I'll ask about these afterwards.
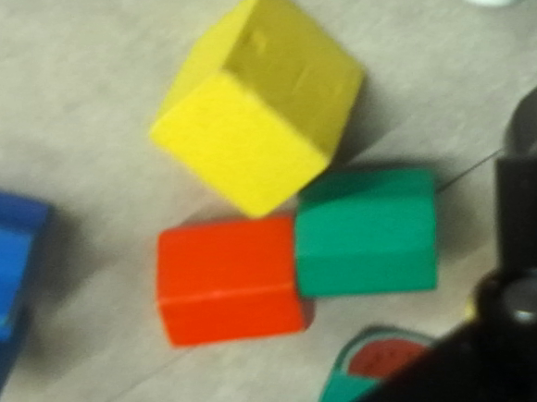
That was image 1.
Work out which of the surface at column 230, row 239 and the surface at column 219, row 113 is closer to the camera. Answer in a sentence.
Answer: Weighing the surface at column 230, row 239 against the surface at column 219, row 113 for camera distance, the nearer is the surface at column 219, row 113.
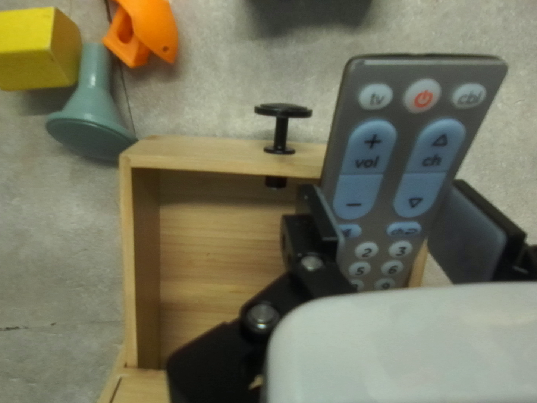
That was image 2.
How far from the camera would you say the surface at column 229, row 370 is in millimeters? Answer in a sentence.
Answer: Seen from the camera, the surface at column 229, row 370 lies at a depth of 93 millimetres.
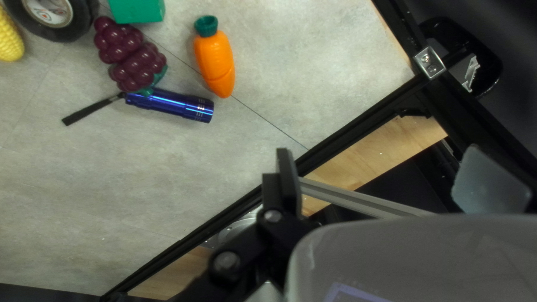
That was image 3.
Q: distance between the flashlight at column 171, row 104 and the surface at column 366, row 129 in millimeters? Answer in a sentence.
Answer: The segment joining the flashlight at column 171, row 104 and the surface at column 366, row 129 has a length of 240 millimetres.
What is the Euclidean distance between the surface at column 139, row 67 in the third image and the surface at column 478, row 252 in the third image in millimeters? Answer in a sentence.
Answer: The distance of the surface at column 139, row 67 in the third image from the surface at column 478, row 252 in the third image is about 259 millimetres.
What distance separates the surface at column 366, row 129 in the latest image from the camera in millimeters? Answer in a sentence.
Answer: The camera is separated from the surface at column 366, row 129 in the latest image by 387 millimetres.
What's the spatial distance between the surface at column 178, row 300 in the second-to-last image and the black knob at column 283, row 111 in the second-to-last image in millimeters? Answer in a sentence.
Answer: Measured point to point, the surface at column 178, row 300 in the second-to-last image and the black knob at column 283, row 111 in the second-to-last image are 155 millimetres apart.
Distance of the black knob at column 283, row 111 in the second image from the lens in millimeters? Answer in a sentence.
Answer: The picture puts the black knob at column 283, row 111 in the second image at a depth of 200 millimetres.
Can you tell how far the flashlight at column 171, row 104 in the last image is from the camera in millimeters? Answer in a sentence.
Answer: Measured from the camera, the flashlight at column 171, row 104 in the last image is 312 millimetres away.
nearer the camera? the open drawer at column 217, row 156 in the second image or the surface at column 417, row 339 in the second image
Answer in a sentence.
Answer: Comparing how far the open drawer at column 217, row 156 in the second image and the surface at column 417, row 339 in the second image are from the camera, the nearer is the surface at column 417, row 339 in the second image.
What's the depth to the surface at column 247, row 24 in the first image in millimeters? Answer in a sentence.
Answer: The picture puts the surface at column 247, row 24 in the first image at a depth of 270 millimetres.
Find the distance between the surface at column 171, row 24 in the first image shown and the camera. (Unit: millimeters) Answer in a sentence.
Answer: The surface at column 171, row 24 in the first image shown lies at roughly 292 millimetres from the camera.
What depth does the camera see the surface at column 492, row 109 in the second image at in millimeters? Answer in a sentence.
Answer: The range from the camera to the surface at column 492, row 109 in the second image is 260 millimetres.
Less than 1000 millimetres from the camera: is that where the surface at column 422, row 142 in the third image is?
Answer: yes
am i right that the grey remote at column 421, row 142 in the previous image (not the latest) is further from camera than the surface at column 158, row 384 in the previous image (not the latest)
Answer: no
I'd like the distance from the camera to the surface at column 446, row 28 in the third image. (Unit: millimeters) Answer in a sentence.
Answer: The camera's distance to the surface at column 446, row 28 in the third image comes out to 335 millimetres.
